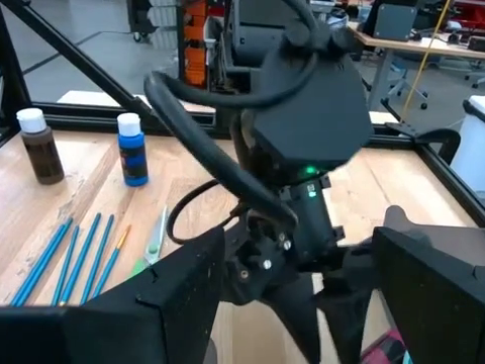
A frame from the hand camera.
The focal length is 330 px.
Advance the TCP 6.9 inches along its approach direction: would it remain short of the brown bottle at (39, 145)? (Y/N) -> Y
distance left right from fingers to the blue bottle at (131, 149)? Answer in inches. -> left: 7.5 inches
Looking at the gripper, is the brown bottle at (39, 145) off to its left or its right? -> left
What is the projected distance from the fingertips to the blue bottle at (131, 149) along the approach direction? Answer in inches. -> 12.5 inches
